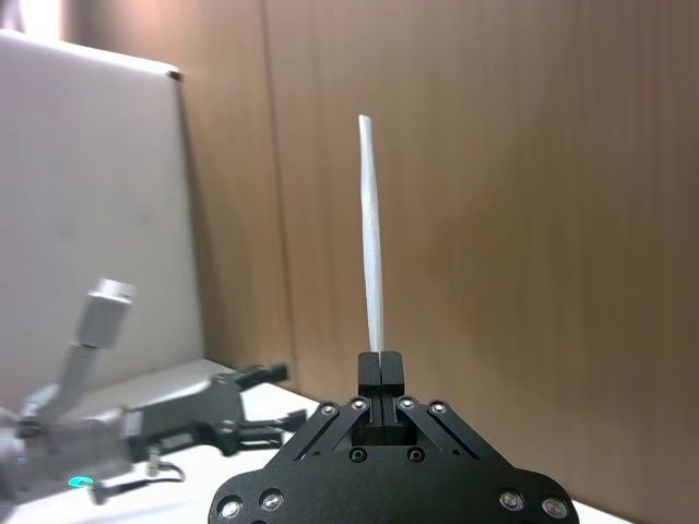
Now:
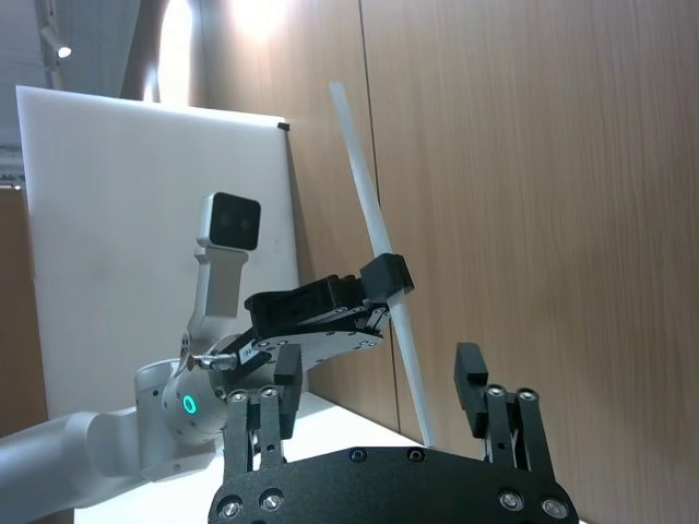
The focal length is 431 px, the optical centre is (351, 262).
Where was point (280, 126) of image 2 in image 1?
[171, 75]
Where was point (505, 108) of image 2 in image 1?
[400, 72]
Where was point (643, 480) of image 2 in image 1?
[506, 417]
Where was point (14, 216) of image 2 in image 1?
out of view
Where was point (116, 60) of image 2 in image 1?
out of view
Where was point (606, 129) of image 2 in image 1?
[489, 98]
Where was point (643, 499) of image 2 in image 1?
[505, 432]
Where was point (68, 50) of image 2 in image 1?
out of view
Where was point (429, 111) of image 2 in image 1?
[329, 70]
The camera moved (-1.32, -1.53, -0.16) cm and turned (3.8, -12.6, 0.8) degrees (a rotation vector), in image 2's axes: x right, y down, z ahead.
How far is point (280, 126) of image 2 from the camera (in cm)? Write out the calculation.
Match in image 1: (171, 75)
Lens distortion: small
With the camera's turn undone = (171, 75) rotated by (-3.8, 12.6, -0.8) degrees = (275, 120)
Disparity in y = 120 - 126 = -6 px, too small to triangulate
Depth by eye ≈ 109.1 cm
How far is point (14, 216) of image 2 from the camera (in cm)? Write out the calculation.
Match in image 1: out of view, so can't triangulate
Depth by eye ≈ 77.0 cm
